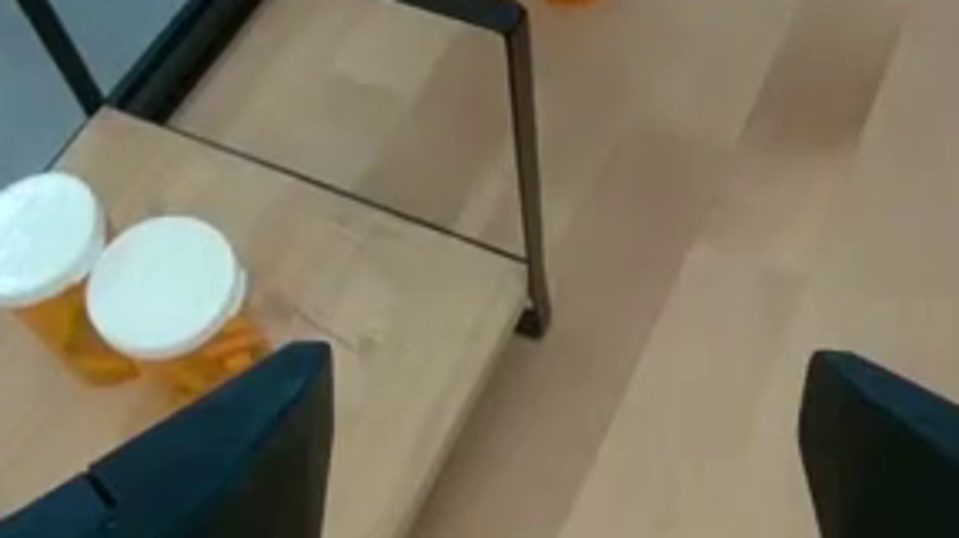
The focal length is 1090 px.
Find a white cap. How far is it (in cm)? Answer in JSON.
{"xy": [172, 285], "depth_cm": 32.0}
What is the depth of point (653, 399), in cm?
41.0
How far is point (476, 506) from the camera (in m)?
0.391
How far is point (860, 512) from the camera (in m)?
0.091
